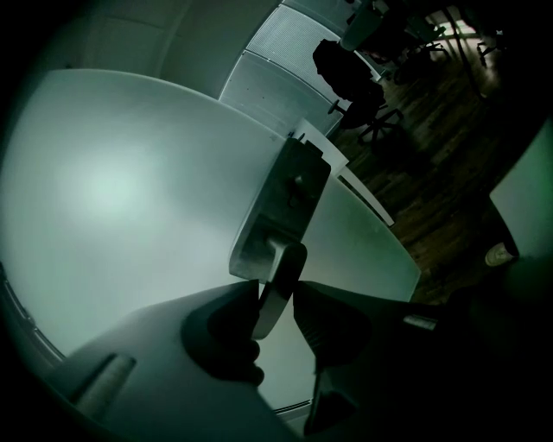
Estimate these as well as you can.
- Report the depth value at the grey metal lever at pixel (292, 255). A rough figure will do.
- 4 inches from the camera.
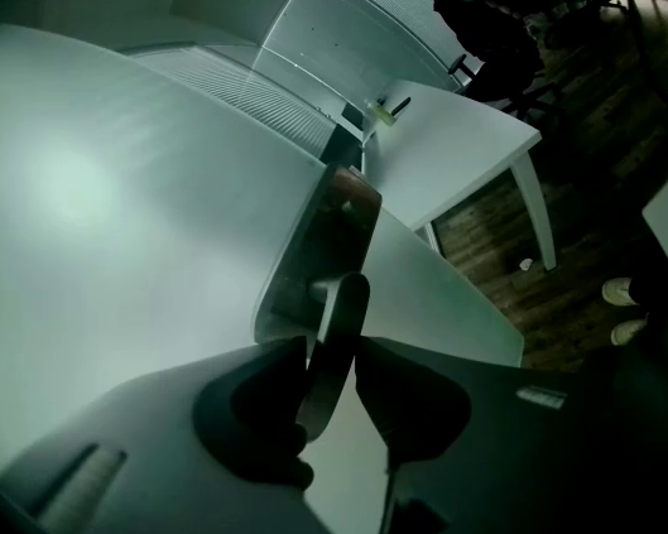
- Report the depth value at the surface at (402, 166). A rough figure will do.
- 24 inches from the camera.
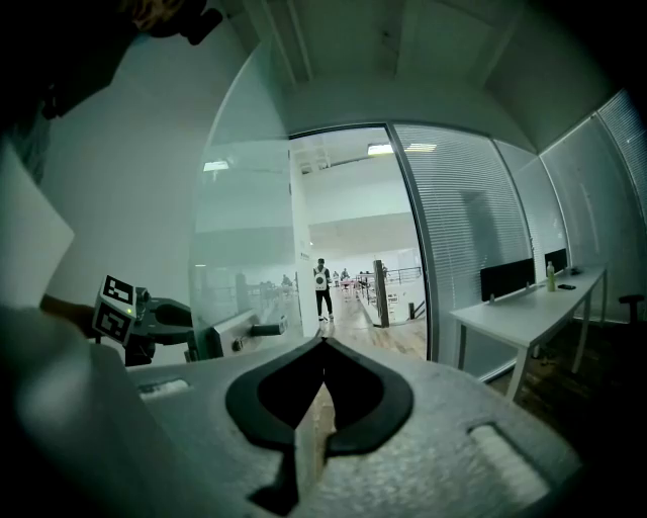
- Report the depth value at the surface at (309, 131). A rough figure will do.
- 42 inches from the camera.
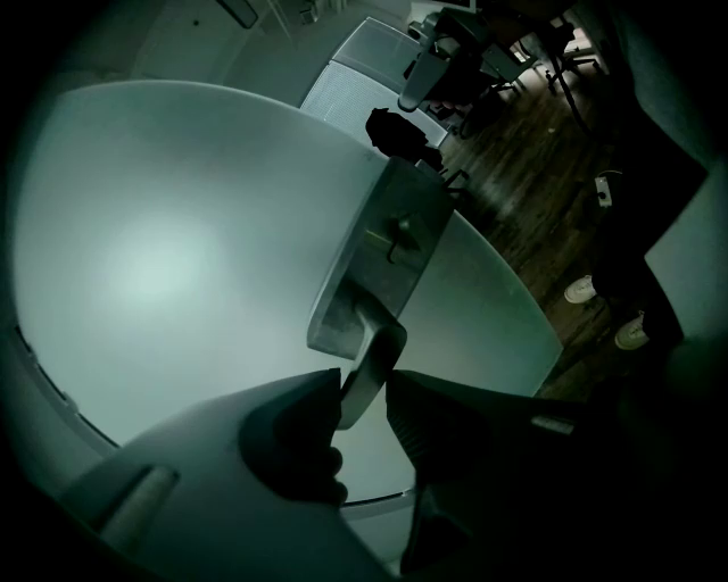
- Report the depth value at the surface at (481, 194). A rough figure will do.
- 50 inches from the camera.
